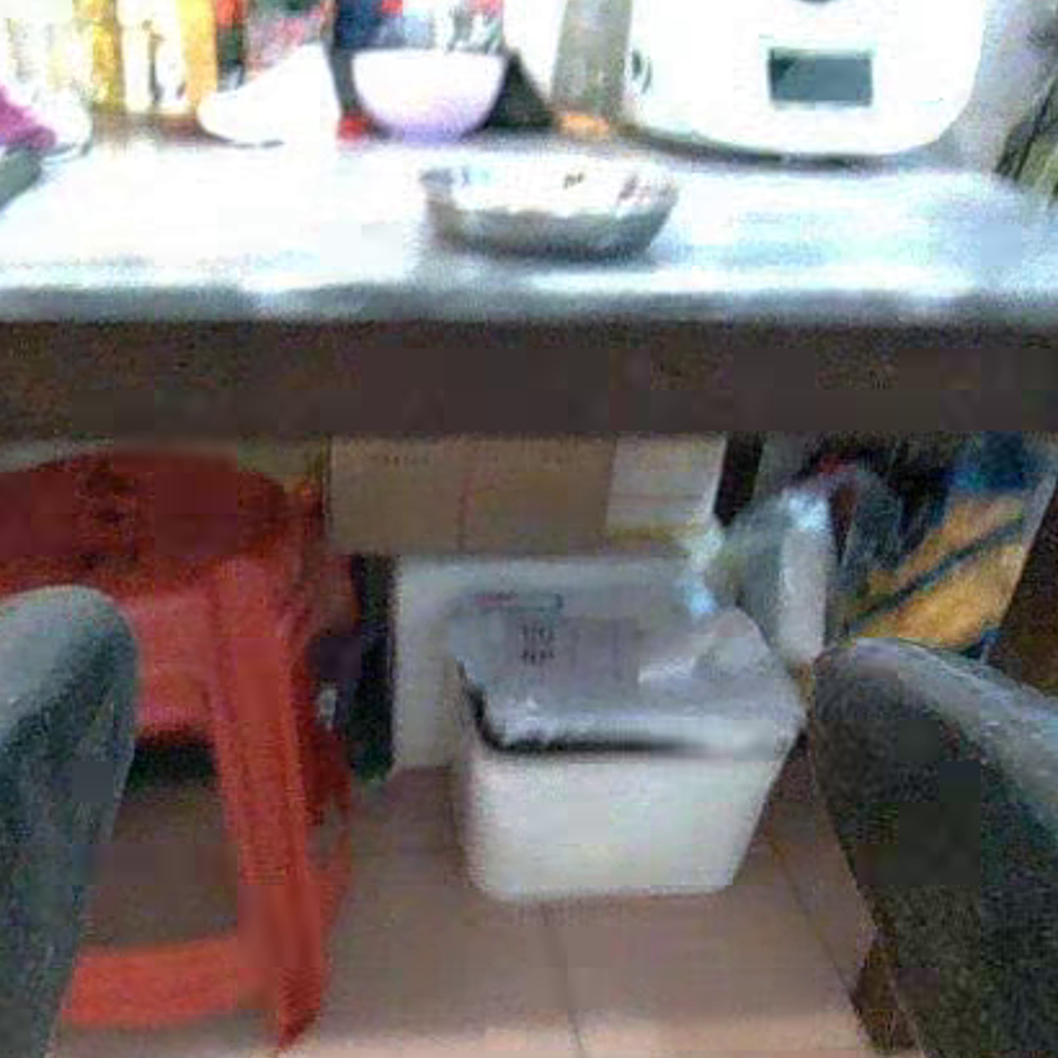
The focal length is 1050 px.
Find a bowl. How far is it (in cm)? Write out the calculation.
Pixel: (421, 94)
Endpoints: (359, 95), (496, 95)
Apparent span = 496 - 359 = 137 px
True span ≈ 12.4 cm
Distance from the camera = focal length * true span / apparent span = 1050 * 12.4 / 137 = 95.0 cm
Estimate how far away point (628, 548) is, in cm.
119.0
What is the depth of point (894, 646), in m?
0.10
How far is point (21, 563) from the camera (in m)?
0.79
